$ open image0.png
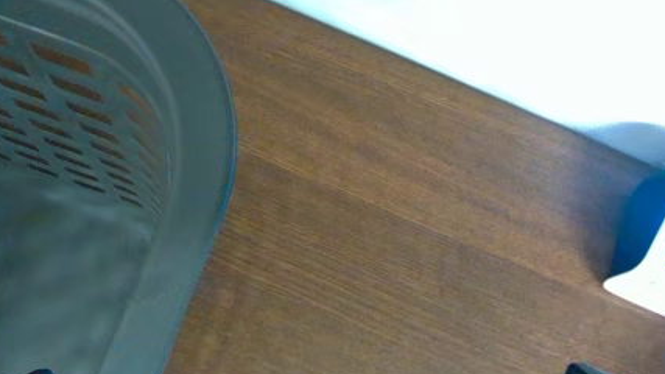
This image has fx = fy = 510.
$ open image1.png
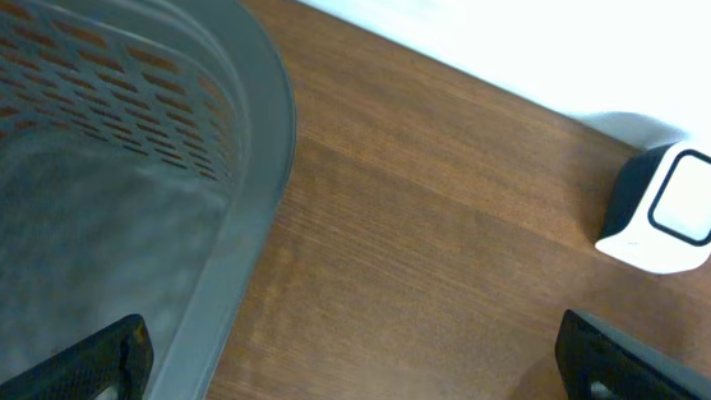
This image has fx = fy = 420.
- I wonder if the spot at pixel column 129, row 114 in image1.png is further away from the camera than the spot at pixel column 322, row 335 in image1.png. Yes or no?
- no
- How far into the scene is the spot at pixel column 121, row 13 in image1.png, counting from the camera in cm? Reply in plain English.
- In camera coordinates, the spot at pixel column 121, row 13 in image1.png has a depth of 17.7 cm.
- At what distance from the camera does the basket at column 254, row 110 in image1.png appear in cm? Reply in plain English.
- The basket at column 254, row 110 in image1.png has a depth from the camera of 16.0 cm.
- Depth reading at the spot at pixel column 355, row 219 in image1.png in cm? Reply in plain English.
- The spot at pixel column 355, row 219 in image1.png sits 43.8 cm from the camera.
